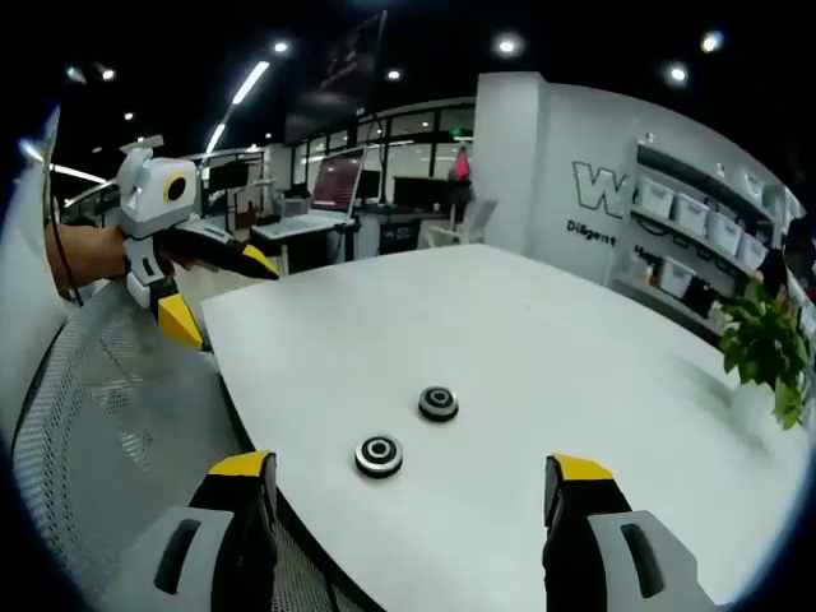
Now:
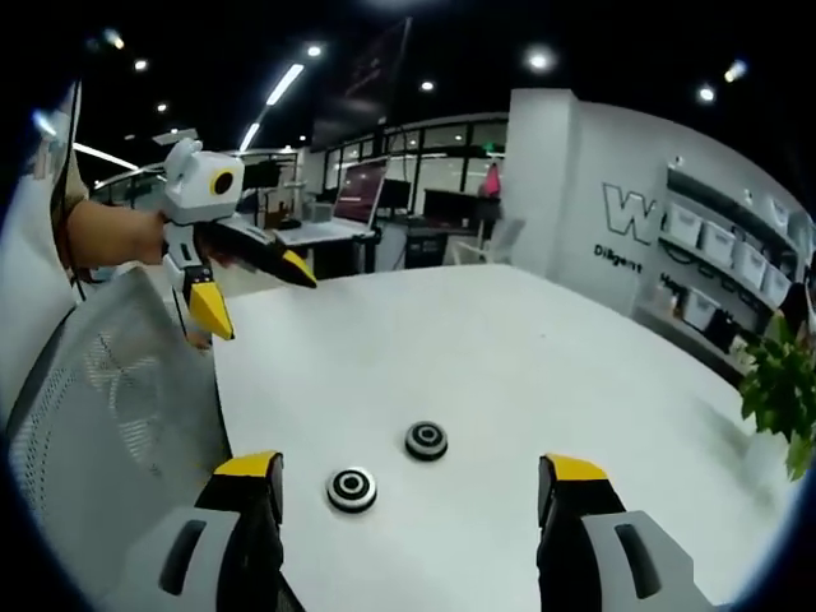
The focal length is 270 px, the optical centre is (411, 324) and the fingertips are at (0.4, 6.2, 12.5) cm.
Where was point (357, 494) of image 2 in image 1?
[385, 458]
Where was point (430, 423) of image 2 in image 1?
[440, 387]
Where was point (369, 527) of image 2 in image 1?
[398, 491]
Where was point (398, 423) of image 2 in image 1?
[408, 391]
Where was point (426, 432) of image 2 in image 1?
[438, 395]
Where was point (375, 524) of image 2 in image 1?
[403, 488]
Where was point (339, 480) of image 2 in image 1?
[367, 446]
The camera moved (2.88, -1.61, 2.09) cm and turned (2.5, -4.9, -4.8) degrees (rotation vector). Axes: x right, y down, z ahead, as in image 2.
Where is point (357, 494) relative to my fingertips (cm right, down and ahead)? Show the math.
In image 1: (385, 458)
Lens distortion: too large to triangulate
Estimated depth: about 18.4 cm
Right of the camera: about -4.3 cm
Down from the camera: about 13.7 cm
From the fingertips = (right, down, depth) - fingertips = (-4.3, 13.7, 18.4) - (0.4, 6.2, 12.5) = (-4.7, 7.5, 5.9) cm
Between the fingers? no
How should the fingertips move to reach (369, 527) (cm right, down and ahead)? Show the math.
In image 1: (398, 491)
Lens distortion: too large to triangulate
Estimated depth: about 17.2 cm
Right of the camera: about -3.4 cm
Down from the camera: about 16.5 cm
From the fingertips = (right, down, depth) - fingertips = (-3.4, 16.5, 17.2) - (0.4, 6.2, 12.5) = (-3.8, 10.3, 4.7) cm
Between the fingers? no
